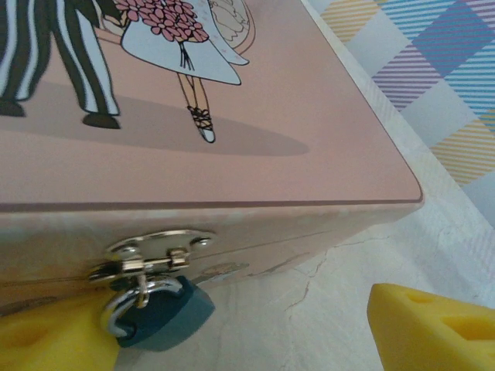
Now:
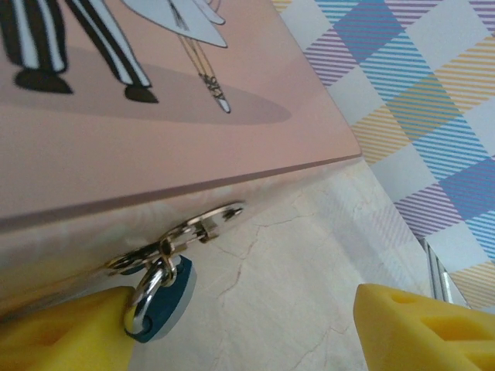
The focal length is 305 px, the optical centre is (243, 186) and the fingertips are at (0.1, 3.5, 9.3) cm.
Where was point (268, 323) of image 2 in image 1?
[335, 341]
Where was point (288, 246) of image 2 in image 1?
[359, 267]
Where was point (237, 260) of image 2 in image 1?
[305, 277]
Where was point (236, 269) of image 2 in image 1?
[304, 285]
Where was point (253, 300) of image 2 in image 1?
[319, 316]
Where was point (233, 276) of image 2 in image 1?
[300, 292]
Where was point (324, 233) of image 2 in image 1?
[401, 257]
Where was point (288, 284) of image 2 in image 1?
[357, 305]
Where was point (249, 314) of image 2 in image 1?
[316, 329]
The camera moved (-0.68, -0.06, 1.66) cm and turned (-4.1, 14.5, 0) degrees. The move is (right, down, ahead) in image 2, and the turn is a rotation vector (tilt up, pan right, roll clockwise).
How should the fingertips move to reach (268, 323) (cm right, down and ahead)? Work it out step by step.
In image 1: (335, 341)
Lens distortion: small
Corrected for the turn = (335, 341) rotated by (4.1, -14.5, 0) degrees = (254, 309)
Shift in x = 254 − 268 = -14 px
Pixels from centre = 254 − 243 = 11 px
Depth = (focal length × move right − pixels from centre × move ahead) / shift = (305 × (-0.68) − 11 × 1.66) / (-14) = (-207.4 − 18.26) / (-14) = -225.66 / (-14) = 16.1 cm
Right of the camera = (x − centre x) × depth / focal length = (268 − 243) × 16.1 / 305 = 1.3 cm
Down from the camera = (y − centre y) × depth / focal length = (323 − 186) × 16.1 / 305 = 7.2 cm
From the fingertips = (right, down, depth) − fingertips = (1.3, 7.2, 16.1) − (0.1, 3.5, 9.3) = (1.2, 3.7, 6.8) cm
Would closing now pinch that exact spot? no
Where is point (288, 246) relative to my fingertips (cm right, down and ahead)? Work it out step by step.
In image 1: (359, 267)
Lens distortion: small
Corrected for the turn = (359, 267) rotated by (4.1, -14.5, 0) degrees = (276, 240)
Shift in x = 276 − 288 = -12 px
Pixels from centre = 276 − 243 = 33 px
Depth = (focal length × move right − pixels from centre × move ahead) / shift = (305 × (-0.68) − 33 × 1.66) / (-12) = (-207.4 − 54.78) / (-12) = -262.18 / (-12) = 21.8 cm
Right of the camera = (x − centre x) × depth / focal length = (288 − 243) × 21.8 / 305 = 3.2 cm
Down from the camera = (y − centre y) × depth / focal length = (246 − 186) × 21.8 / 305 = 4.3 cm
From the fingertips = (right, down, depth) − fingertips = (3.2, 4.3, 21.8) − (0.1, 3.5, 9.3) = (3.1, 0.8, 12.5) cm
Would closing now pinch that exact spot? no
